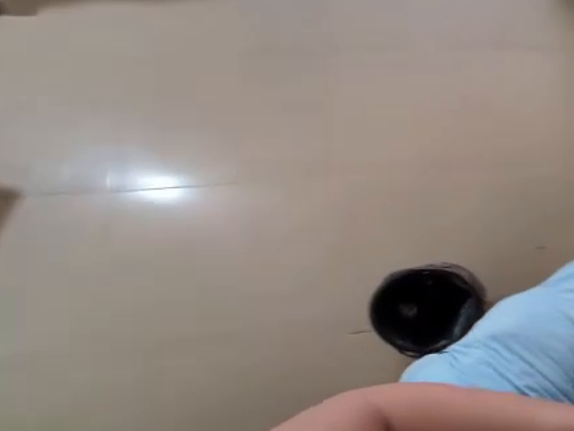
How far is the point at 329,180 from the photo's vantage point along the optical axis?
1389 millimetres

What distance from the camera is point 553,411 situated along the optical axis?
11.83 inches

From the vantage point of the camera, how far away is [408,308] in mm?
1115

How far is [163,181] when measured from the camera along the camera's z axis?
1586 millimetres

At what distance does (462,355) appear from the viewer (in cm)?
46.0

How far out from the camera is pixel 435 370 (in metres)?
0.461

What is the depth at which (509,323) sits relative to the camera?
0.449 meters

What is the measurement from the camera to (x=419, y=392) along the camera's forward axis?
1.135 ft
